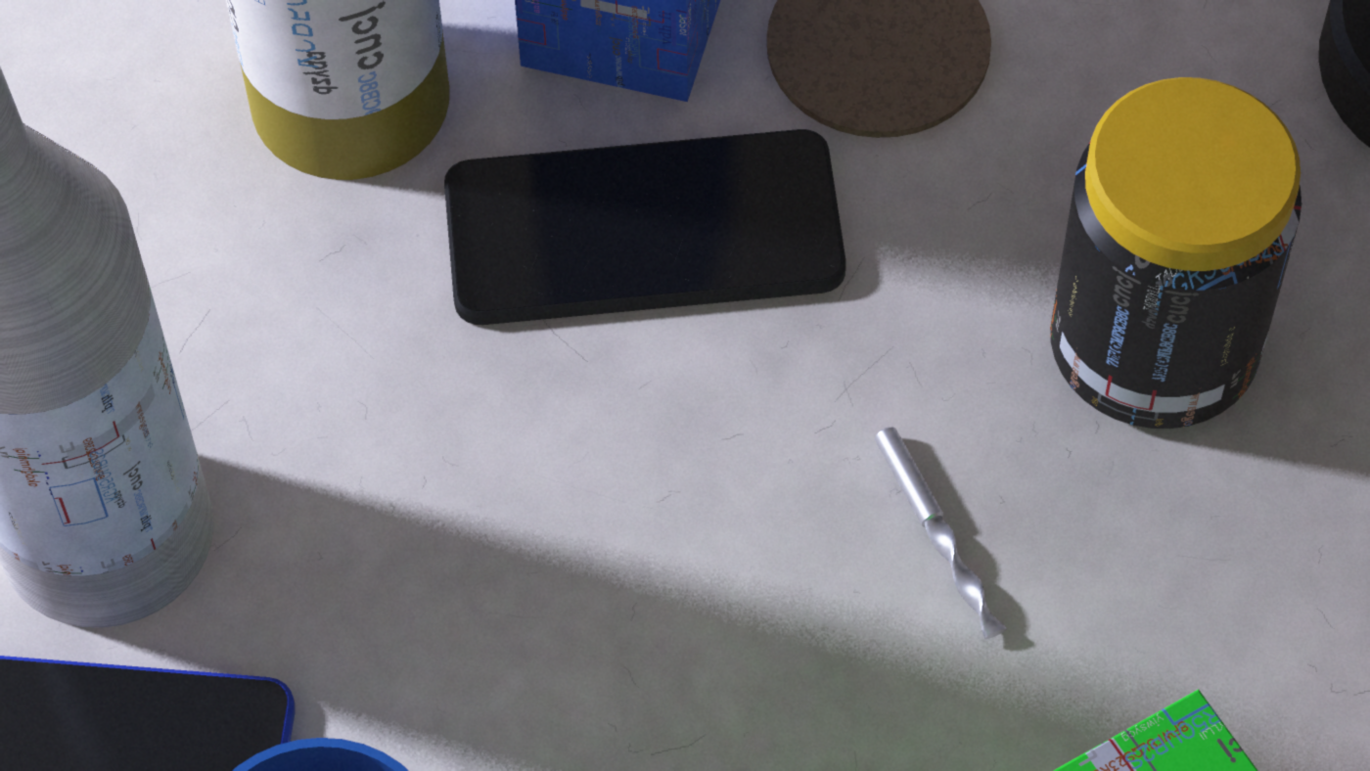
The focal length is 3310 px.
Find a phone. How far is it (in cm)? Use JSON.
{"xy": [643, 227], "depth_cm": 121.8}
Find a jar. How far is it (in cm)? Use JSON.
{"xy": [1175, 251], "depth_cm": 108.2}
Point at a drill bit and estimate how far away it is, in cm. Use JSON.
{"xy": [936, 525], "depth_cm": 115.7}
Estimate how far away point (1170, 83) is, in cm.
111.2
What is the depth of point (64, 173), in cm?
97.7
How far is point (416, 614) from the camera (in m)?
1.149
